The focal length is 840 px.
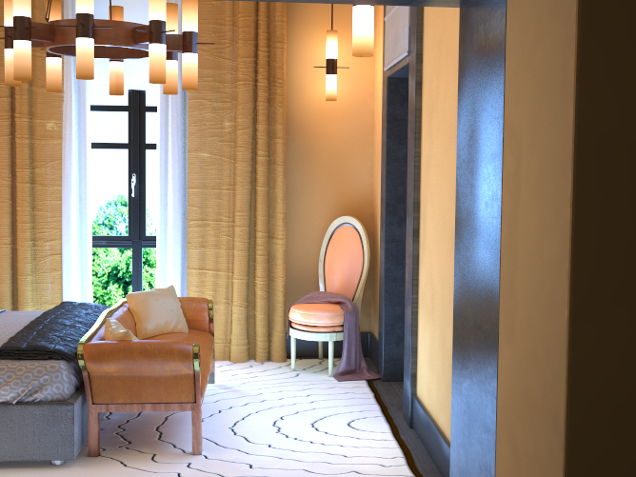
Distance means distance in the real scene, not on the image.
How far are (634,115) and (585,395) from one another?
2.19 feet

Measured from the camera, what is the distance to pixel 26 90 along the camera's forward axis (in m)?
6.29

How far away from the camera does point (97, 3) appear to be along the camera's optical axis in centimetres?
668

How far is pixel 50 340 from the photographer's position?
4.50 meters

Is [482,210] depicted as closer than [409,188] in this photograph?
Yes

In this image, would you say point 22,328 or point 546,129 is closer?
point 546,129

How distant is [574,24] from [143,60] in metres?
5.29

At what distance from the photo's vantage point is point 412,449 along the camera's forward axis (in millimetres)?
4612

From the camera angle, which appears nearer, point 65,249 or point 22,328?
point 22,328

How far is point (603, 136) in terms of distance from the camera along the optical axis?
1941 mm

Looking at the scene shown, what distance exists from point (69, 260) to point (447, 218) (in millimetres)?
3417

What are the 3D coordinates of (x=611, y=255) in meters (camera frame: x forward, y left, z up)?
(1.97, -0.69, -0.04)

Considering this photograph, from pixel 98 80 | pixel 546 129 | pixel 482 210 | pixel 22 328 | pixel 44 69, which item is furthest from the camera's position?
pixel 98 80

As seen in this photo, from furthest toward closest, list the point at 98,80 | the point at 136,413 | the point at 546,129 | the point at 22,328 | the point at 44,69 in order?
1. the point at 98,80
2. the point at 44,69
3. the point at 136,413
4. the point at 22,328
5. the point at 546,129

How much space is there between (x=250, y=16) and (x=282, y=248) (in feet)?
5.81

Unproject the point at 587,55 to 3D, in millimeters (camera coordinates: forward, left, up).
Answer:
(1921, -621, 421)

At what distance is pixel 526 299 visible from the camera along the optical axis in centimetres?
228

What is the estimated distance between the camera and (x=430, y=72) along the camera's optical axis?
4586 mm

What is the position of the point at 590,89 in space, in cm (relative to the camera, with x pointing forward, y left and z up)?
(193, -63, 35)

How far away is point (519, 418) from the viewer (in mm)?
2340

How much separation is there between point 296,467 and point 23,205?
128 inches

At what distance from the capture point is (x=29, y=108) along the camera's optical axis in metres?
6.35

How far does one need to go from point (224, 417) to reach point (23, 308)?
7.03 ft
